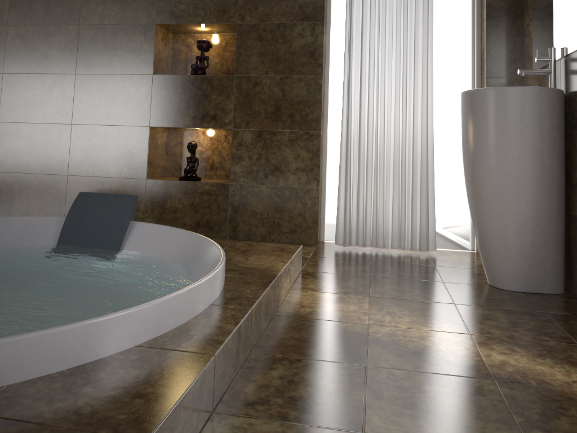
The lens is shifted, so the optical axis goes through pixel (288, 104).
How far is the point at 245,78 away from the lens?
3239 millimetres

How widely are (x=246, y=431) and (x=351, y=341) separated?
1.90 feet

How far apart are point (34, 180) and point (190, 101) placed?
127 centimetres

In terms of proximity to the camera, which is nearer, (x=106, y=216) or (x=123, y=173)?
(x=106, y=216)

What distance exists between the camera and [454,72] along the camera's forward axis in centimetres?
356

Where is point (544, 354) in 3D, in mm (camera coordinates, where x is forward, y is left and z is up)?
(1479, -778, -759)

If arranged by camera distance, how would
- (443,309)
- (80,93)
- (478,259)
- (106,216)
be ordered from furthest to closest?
(80,93) > (478,259) > (106,216) > (443,309)

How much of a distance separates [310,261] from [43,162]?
2.07 meters

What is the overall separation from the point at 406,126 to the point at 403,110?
0.11m

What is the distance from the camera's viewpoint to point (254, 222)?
10.3ft

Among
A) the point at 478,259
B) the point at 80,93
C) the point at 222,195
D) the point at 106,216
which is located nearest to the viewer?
the point at 106,216

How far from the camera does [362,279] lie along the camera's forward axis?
7.46ft

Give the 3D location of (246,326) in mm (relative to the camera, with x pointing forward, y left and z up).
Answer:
(1366, 118, -623)

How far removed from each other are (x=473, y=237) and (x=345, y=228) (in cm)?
83

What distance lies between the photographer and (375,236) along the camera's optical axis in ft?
9.61

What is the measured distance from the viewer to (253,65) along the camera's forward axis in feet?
10.6

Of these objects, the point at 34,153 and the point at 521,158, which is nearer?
the point at 521,158

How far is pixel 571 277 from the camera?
2131 millimetres

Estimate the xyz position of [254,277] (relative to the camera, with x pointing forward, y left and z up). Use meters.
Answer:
(1.78, 0.12, -0.63)

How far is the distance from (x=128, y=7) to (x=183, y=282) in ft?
7.39

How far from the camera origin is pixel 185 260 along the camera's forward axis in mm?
2038

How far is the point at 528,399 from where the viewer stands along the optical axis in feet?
3.93
